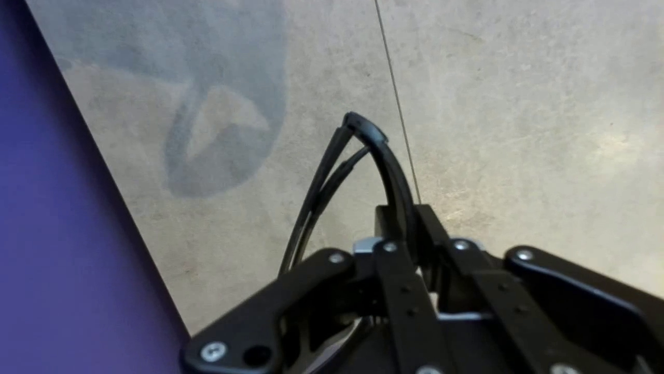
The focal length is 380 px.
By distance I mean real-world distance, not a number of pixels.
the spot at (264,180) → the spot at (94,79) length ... 13.7cm
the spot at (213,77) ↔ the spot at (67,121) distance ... 11.2cm
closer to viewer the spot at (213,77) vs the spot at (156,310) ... The spot at (213,77)
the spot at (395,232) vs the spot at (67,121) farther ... The spot at (67,121)
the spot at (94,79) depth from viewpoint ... 26.6cm
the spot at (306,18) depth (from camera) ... 26.7cm
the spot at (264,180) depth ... 29.9cm
